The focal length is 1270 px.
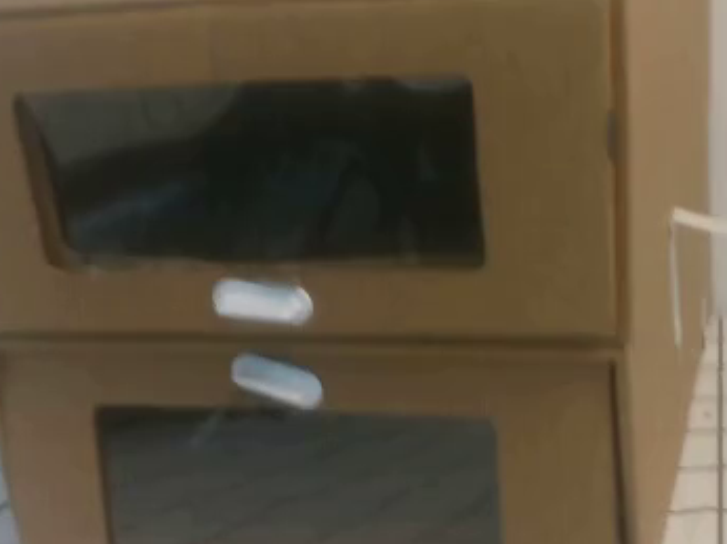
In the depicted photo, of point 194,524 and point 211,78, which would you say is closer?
point 211,78

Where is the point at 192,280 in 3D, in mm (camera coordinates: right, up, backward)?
(-67, -3, -499)

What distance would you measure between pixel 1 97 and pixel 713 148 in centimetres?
46.4

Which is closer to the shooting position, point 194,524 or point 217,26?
point 217,26

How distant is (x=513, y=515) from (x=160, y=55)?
22.5cm

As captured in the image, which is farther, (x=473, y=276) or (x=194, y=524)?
(x=194, y=524)

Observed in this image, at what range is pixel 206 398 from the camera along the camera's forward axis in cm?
52.8

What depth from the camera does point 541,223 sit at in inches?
17.47

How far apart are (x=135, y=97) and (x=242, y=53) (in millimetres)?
51

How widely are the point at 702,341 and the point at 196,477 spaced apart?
0.36m

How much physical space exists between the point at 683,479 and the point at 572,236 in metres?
0.25

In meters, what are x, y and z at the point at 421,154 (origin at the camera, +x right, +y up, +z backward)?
(0.021, 0.042, -0.452)

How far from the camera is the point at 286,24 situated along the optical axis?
0.45m

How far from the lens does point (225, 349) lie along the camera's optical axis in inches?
20.18

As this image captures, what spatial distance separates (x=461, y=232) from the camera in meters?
0.46

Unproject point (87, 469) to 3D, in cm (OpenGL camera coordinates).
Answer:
(-12.0, -8.6, -56.3)

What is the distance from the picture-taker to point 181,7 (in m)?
0.46

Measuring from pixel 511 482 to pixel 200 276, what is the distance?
0.15m

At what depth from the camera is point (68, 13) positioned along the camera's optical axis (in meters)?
0.48

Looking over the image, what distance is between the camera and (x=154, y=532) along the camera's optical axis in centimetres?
56.8

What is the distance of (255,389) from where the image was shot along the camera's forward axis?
51.5 centimetres
